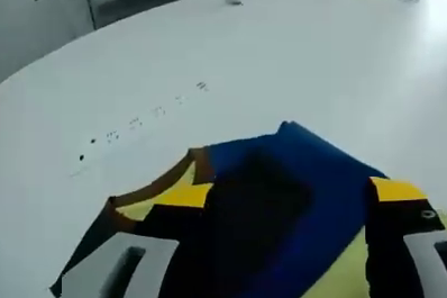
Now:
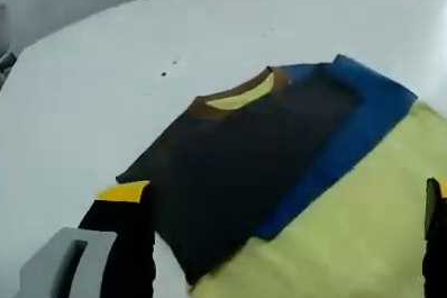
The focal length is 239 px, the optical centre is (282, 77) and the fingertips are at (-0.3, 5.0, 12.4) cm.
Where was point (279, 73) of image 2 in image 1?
[202, 161]
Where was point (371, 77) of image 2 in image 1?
[323, 158]
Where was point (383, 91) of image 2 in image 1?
[338, 181]
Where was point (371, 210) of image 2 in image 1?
out of view
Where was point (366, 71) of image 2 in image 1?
[317, 149]
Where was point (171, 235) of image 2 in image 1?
out of view
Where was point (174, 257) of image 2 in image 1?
out of view
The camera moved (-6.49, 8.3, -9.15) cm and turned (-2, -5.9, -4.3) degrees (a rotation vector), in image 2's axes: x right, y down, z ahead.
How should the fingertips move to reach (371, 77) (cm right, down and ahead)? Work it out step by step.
Match in image 1: (323, 158)
Lens distortion: small
Without the rotation = (323, 158) rotated by (2, 5.9, 4.3) degrees = (342, 154)
Disparity in y = 154 - 77 = 77 px
Pixels from centre = 154 - 77 = 77 px
Depth = (focal length * move down - pixels from centre * move ahead) / disparity = (239 * 8.3 - 77 * (-9.15)) / 77 = (1983.7 - (-704.55)) / 77 = 2688.25 / 77 = 34.9 cm
Right of the camera: about 13.6 cm
Down from the camera: about 0.0 cm
Offset = (right, down, depth) - fingertips = (13.6, 0.0, 34.9) - (-0.3, 5.0, 12.4) = (13.9, -5.0, 22.5) cm
Would the fingertips close on that exact spot? no
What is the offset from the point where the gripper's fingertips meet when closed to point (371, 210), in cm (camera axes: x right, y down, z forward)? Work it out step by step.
Match in image 1: out of view, so can't triangulate
Depth: about 18.0 cm
Right of the camera: about 8.0 cm
Down from the camera: about 12.0 cm
Offset = (right, down, depth) - fingertips = (8.0, 12.0, 18.0) - (-0.3, 5.0, 12.4) = (8.3, 7.0, 5.6) cm
Would the fingertips close on that exact spot? no
